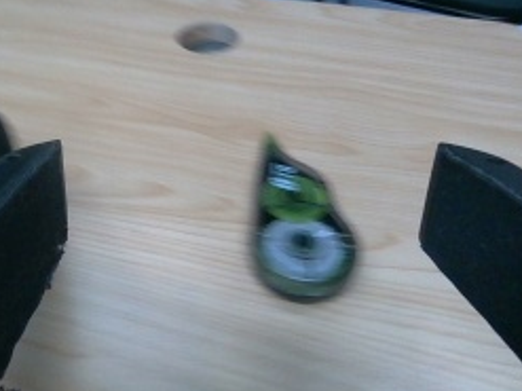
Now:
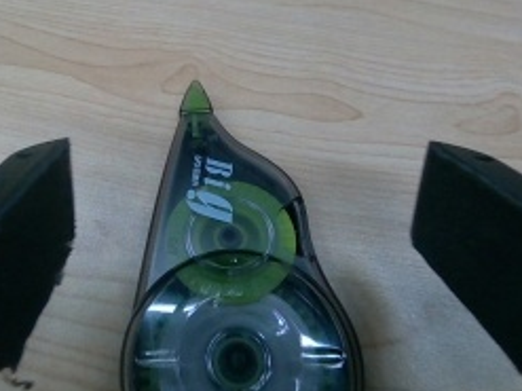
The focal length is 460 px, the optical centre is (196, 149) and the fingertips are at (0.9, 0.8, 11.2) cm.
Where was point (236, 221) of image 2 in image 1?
[302, 190]
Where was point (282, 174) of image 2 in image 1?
[321, 176]
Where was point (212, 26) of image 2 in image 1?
[270, 107]
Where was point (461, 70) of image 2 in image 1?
[413, 132]
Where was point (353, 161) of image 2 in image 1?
[357, 174]
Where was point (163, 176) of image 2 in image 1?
[257, 175]
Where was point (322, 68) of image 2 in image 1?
[334, 129]
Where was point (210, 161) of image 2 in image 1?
[282, 166]
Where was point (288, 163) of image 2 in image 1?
[322, 172]
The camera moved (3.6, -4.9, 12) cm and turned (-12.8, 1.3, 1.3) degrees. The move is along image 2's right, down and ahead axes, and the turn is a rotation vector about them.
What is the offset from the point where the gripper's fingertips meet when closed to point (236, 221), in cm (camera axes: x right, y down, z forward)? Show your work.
In image 1: (302, 190)
Lens distortion: small
With the camera's turn undone = (302, 190) rotated by (12.8, -1.3, -1.3) degrees = (291, 84)
Parallax in y = 84 − 221 = -137 px
Pixels from centre = 84 − 149 = -65 px
Depth = (focal length × move down − pixels from centre × move ahead) ÷ parallax = (460 × (-4.9) − (-65) × 12) ÷ (-137) = (-2254 − (-780)) ÷ (-137) = -1474 ÷ (-137) = 10.8 cm
Right of the camera = (x − centre x) × depth ÷ focal length = (236 − 196) × 10.8 ÷ 460 = 0.9 cm
Down from the camera = (y − centre y) × depth ÷ focal length = (221 − 149) × 10.8 ÷ 460 = 1.7 cm
From the fingertips = (right, down, depth) − fingertips = (0.9, 1.7, 10.8) − (0.9, 0.8, 11.2) = (0.0, 0.9, -0.4) cm
Between the fingers? yes
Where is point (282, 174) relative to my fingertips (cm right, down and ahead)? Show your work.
In image 1: (321, 176)
Lens distortion: small
With the camera's turn undone = (321, 176) rotated by (12.8, -1.3, -1.3) degrees = (311, 70)
Parallax in y = 70 − 174 = -104 px
Pixels from centre = 70 − 149 = -79 px
Depth = (focal length × move down − pixels from centre × move ahead) ÷ parallax = (460 × (-4.9) − (-79) × 12) ÷ (-104) = (-2254 − (-948)) ÷ (-104) = -1306 ÷ (-104) = 12.6 cm
Right of the camera = (x − centre x) × depth ÷ focal length = (282 − 196) × 12.6 ÷ 460 = 2.4 cm
Down from the camera = (y − centre y) × depth ÷ focal length = (174 − 149) × 12.6 ÷ 460 = 0.7 cm
From the fingertips = (right, down, depth) − fingertips = (2.4, 0.7, 12.6) − (0.9, 0.8, 11.2) = (1.5, -0.1, 1.4) cm
Between the fingers? maybe
